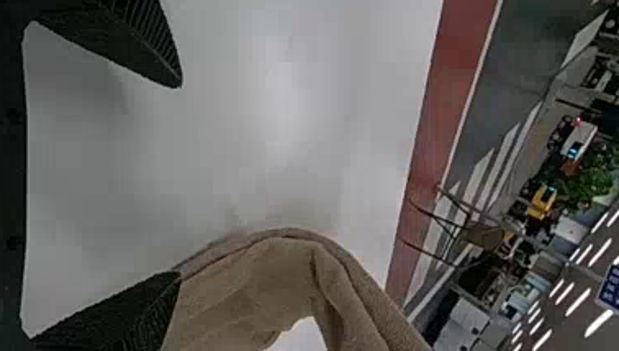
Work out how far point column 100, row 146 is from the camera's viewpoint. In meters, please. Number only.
0.189
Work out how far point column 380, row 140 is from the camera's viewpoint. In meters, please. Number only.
0.412
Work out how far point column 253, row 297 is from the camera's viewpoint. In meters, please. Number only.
0.298
